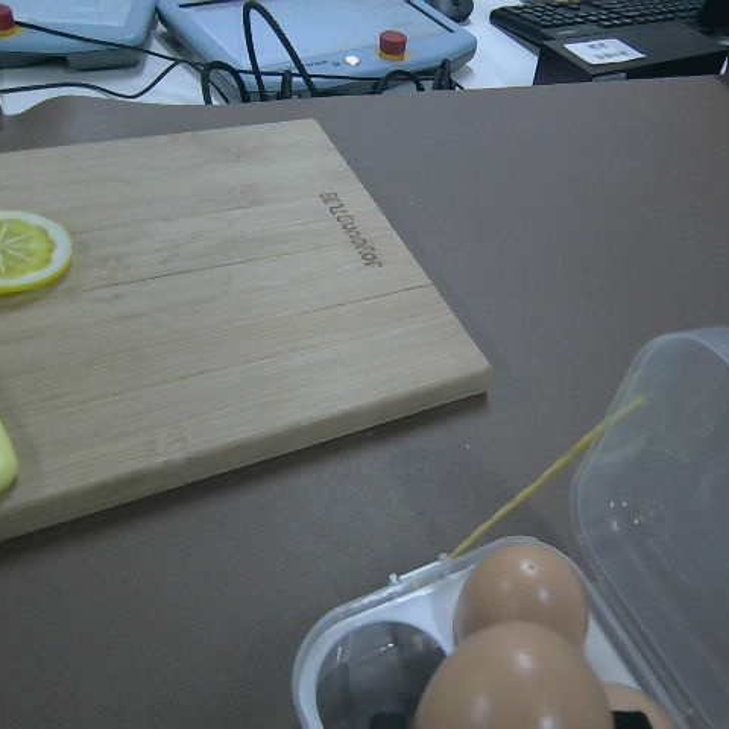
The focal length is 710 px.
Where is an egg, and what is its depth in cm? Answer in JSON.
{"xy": [524, 580], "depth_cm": 21.0}
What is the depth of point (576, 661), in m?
0.16
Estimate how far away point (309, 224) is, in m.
0.38
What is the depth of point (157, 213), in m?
0.37
